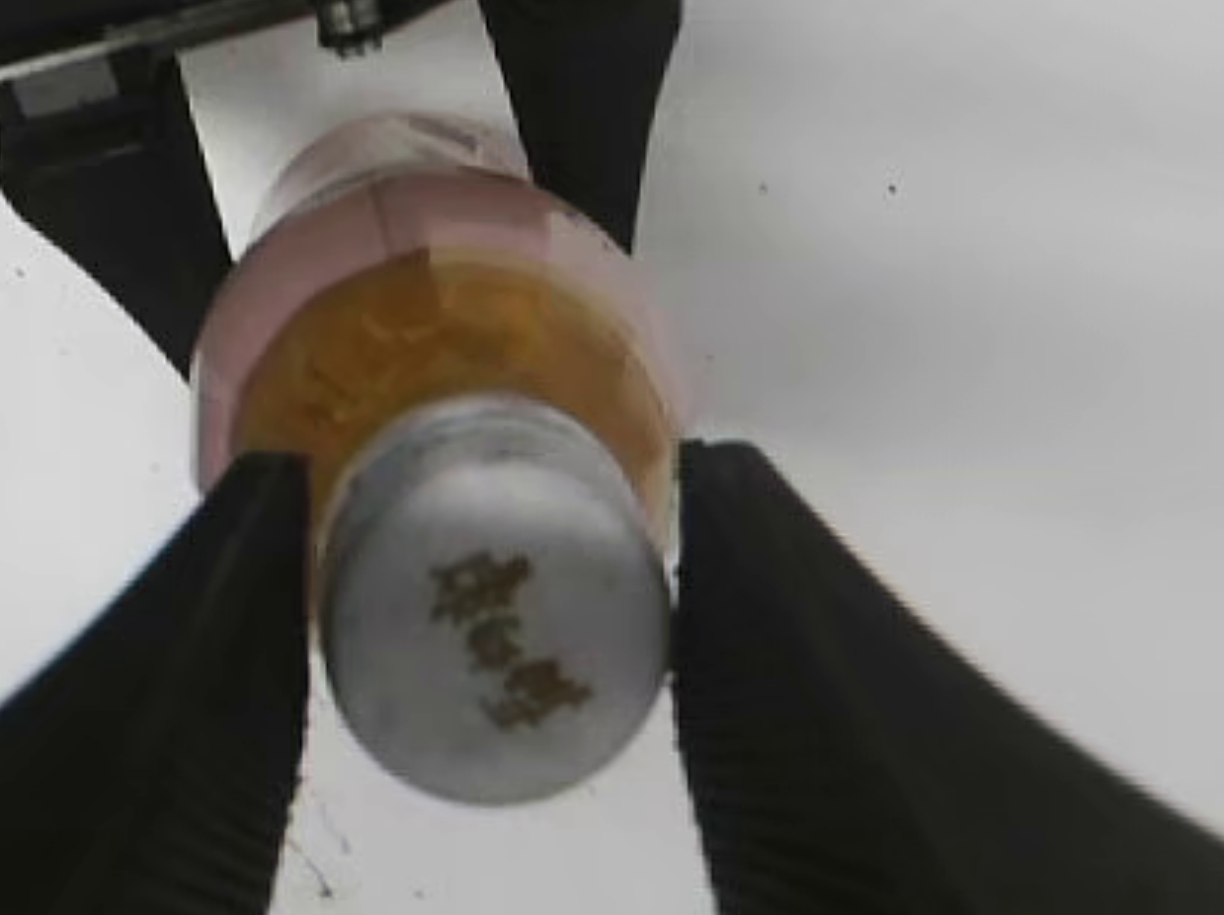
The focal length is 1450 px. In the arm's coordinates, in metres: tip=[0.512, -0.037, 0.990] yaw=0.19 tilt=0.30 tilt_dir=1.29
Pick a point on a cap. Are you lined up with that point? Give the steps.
Cap: pixel (496, 602)
Where the gripper would land: (497, 558)
Offset right in the image ≈ -0.001 m
Offset up in the image ≈ -0.001 m
Image right, in the arm's axes = (cos(yaw), sin(yaw)) = (cos(0.19), sin(0.19)) = (0.982, 0.189)
Image up, in the arm's axes = (-sin(yaw), cos(yaw)) = (-0.189, 0.982)
Move = offset right × image right + offset up × image up = -0.001 × (0.982, 0.189) + (-0.001) × (-0.189, 0.982) = (-0.001, -0.001) m
Target = tip + move = (0.512, -0.037) + (-0.001, -0.001) = (0.511, -0.038) m
Distance to move = √((-0.001)² + (-0.001)²) = 0.001 m
Lined up (within 0.02 m)? 0.001 < 0.02, so yes
